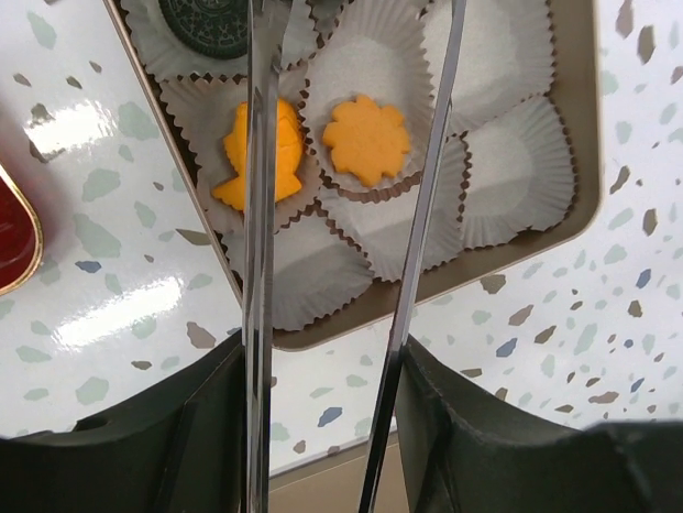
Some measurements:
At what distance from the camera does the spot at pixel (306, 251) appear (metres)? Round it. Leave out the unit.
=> 0.23
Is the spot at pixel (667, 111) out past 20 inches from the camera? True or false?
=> False.
